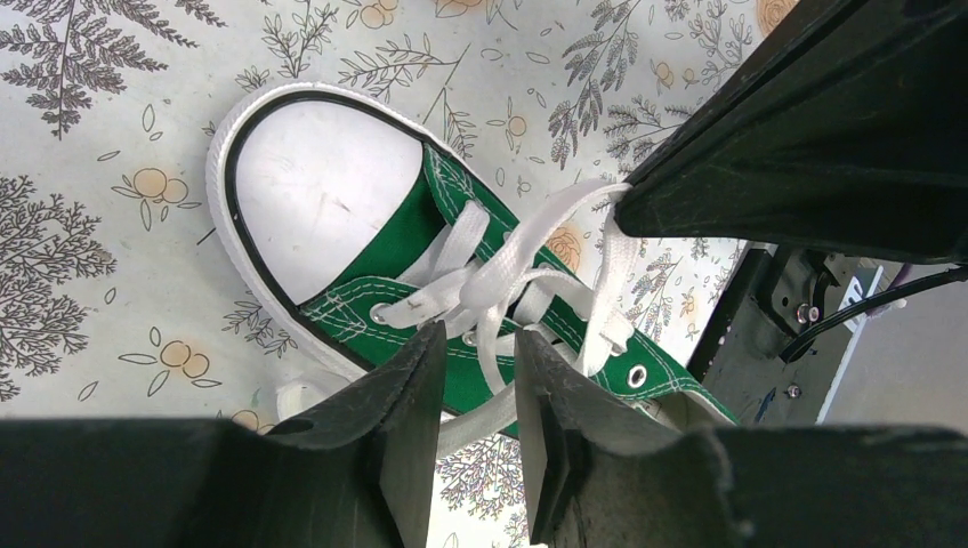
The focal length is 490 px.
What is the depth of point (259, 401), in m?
0.189
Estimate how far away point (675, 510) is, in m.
0.035
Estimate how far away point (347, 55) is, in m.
0.195
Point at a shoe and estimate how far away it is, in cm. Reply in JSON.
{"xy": [378, 246], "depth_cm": 16.2}
